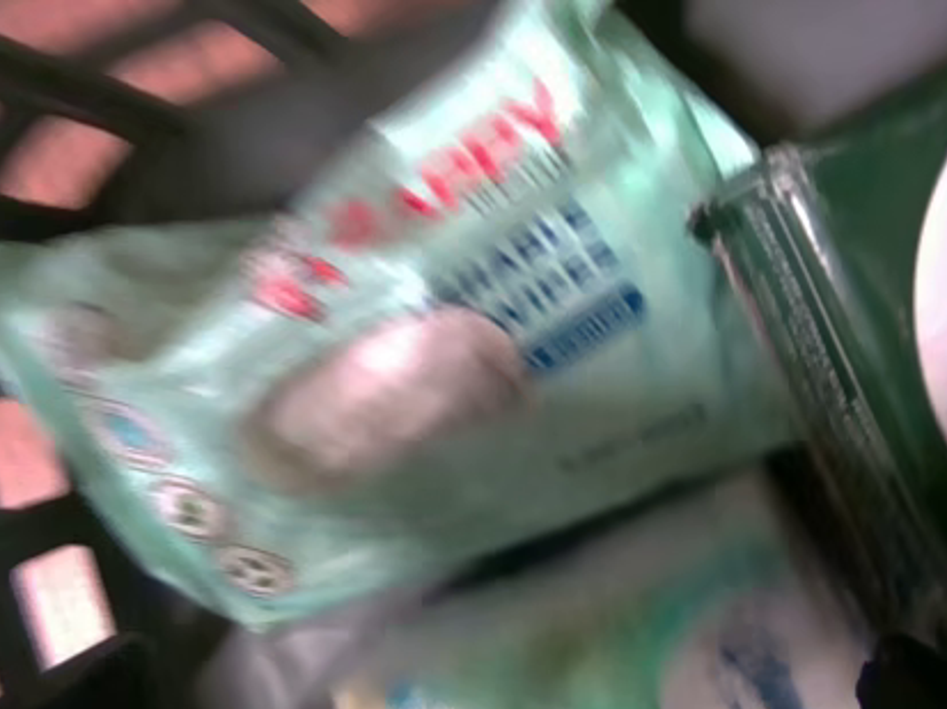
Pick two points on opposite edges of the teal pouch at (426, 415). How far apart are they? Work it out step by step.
True size ≈ 6.1 cm
Opposite edges: (322, 178), (486, 552)
Size in the image = √((486 - 322)² + (552 - 178)²) = 408 px
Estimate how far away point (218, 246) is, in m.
0.112
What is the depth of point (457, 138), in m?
0.092
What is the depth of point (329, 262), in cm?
9.2
